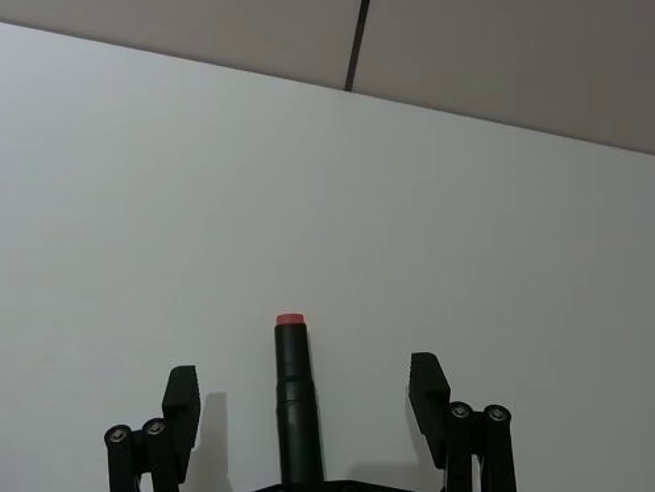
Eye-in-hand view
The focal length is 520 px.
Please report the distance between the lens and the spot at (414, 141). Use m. 0.312 m, roughly.
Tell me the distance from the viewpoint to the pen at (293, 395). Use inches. Around 8.3 in.
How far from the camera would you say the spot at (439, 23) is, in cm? Maybe 27.5 cm.
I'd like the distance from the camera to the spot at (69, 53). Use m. Somewhere near 0.320 m.
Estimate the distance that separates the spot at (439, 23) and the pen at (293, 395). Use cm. ~20.3 cm
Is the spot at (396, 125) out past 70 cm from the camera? no
